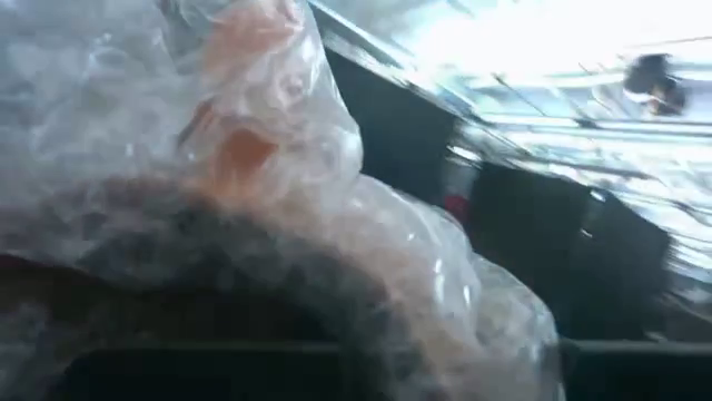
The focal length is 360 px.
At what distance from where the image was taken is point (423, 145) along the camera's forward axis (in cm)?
127.1

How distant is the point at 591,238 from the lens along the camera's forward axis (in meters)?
1.182

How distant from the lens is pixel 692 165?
5.917 ft

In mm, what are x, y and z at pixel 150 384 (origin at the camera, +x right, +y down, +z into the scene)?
(-20, 18, 36)

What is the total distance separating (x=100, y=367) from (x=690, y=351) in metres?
0.057

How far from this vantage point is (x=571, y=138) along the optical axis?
6.945 feet

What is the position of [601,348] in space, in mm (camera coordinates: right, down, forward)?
(24, 14, 35)

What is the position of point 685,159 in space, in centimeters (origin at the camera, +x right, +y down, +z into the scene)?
(167.7, -21.5, 181.7)

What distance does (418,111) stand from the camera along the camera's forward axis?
1249 mm

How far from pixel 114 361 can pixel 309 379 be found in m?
0.019

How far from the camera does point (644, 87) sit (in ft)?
5.337

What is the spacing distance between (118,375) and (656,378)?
5.3 cm

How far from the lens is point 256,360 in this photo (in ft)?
0.113

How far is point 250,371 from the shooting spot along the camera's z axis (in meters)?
0.035

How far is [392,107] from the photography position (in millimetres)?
1204
